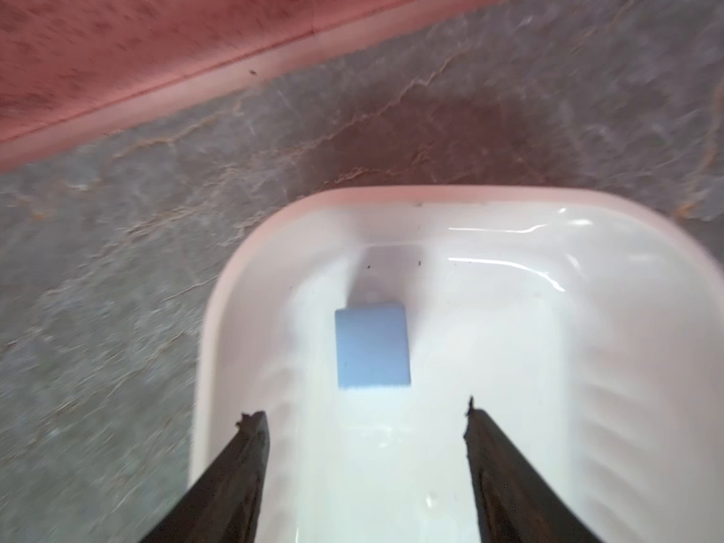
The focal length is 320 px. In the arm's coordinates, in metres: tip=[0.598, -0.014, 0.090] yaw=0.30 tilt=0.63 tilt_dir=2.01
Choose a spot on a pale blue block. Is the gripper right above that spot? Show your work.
Pale blue block: pixel (371, 327)
Going straight down, the gripper lands at: (379, 383)
Offset right in the image ≈ -0.002 m
Offset up in the image ≈ 0.028 m
Image right, in the arm's axes = (cos(yaw), sin(yaw)) = (cos(0.30), sin(0.30)) = (0.955, 0.296)
Image up, in the arm's axes = (-sin(yaw), cos(yaw)) = (-0.296, 0.955)
Move = offset right × image right + offset up × image up = -0.002 × (0.955, 0.296) + 0.028 × (-0.296, 0.955) = (-0.010, 0.026) m
New position = tip + move = (0.598, -0.014) + (-0.010, 0.026) = (0.588, 0.012) m
Length of the move = √((-0.010)² + 0.026²) = 0.028 m
Lined up (within 0.02 m)? 0.028 ≥ 0.02, so no
